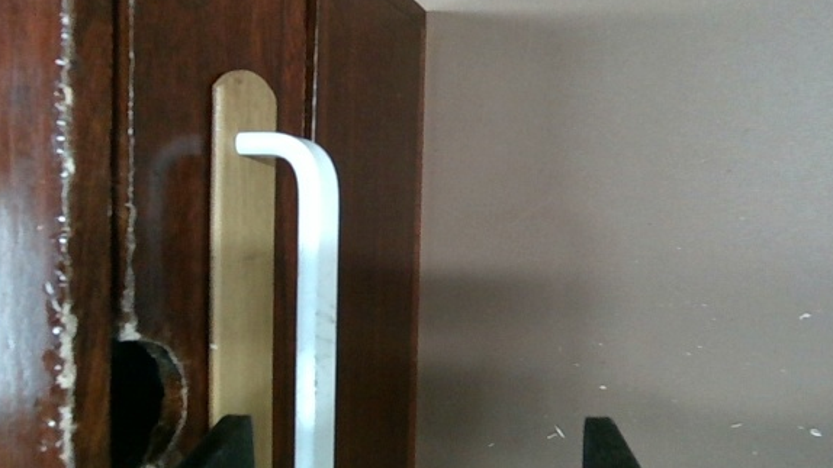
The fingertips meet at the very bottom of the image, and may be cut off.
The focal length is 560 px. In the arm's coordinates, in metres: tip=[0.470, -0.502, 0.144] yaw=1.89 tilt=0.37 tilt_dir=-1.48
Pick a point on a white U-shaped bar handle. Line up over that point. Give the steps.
White U-shaped bar handle: pixel (314, 170)
Going straight down, the gripper lands at: (534, 344)
Offset right in the picture ≈ -0.033 m
Offset up in the picture ≈ 0.082 m
Picture right, in the arm's axes = (cos(yaw), sin(yaw)) = (cos(1.89), sin(1.89)) = (-0.314, 0.949)
Picture up, in the arm's axes = (-sin(yaw), cos(yaw)) = (-0.949, -0.314)
Move = offset right × picture right + offset up × picture up = -0.033 × (-0.314, 0.949) + 0.082 × (-0.949, -0.314) = (-0.067, -0.057) m
Target = tip + move = (0.470, -0.502) + (-0.067, -0.057) = (0.403, -0.559) m
Distance to move = √((-0.067)² + (-0.057)²) = 0.088 m
Lined up before the move (within 0.02 m)? 0.088 ≥ 0.02, so no
